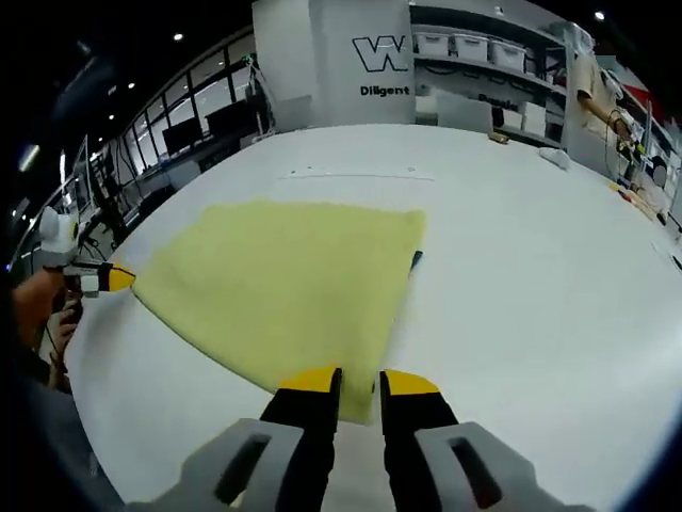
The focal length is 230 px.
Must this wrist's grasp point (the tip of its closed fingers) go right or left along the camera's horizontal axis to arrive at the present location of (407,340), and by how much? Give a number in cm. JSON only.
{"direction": "right", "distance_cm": 2.6}

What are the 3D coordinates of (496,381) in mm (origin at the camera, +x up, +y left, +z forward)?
(-74, -93, 112)

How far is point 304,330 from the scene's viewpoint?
0.504ft

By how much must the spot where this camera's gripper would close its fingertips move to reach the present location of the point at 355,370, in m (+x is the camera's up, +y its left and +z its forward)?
(-0.007, 0.010, -0.001)

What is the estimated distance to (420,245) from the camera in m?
0.214

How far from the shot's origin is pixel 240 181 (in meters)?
0.437

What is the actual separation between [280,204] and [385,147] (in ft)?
1.073

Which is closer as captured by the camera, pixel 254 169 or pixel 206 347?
pixel 206 347

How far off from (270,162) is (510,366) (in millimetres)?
615

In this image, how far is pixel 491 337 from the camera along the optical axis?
13.6cm

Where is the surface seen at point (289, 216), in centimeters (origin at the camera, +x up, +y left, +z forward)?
(6.7, 8.2, 27.6)

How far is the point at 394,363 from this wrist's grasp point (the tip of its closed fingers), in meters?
0.018

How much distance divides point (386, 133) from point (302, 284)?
0.639 metres

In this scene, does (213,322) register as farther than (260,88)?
No

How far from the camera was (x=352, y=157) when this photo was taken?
1.455 feet

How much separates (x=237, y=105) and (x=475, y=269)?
11.528 feet

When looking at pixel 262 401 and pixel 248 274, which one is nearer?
pixel 262 401

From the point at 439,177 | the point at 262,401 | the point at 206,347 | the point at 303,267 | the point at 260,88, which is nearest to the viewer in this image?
the point at 262,401

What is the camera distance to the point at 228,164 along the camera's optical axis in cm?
61.7

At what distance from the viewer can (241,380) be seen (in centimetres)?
13.1

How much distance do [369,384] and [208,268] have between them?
0.208 metres

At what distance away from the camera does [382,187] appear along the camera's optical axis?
0.318 metres

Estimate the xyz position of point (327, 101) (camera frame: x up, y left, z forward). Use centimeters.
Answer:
(187.8, 29.3, 203.2)

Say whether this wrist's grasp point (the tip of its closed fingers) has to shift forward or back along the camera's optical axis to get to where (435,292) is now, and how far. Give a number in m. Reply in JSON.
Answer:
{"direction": "forward", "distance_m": 0.044}

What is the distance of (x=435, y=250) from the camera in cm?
20.8

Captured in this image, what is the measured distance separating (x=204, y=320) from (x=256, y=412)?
0.102 m

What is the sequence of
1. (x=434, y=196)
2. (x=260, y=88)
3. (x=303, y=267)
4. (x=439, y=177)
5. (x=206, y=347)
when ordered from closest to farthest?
(x=206, y=347)
(x=303, y=267)
(x=434, y=196)
(x=439, y=177)
(x=260, y=88)
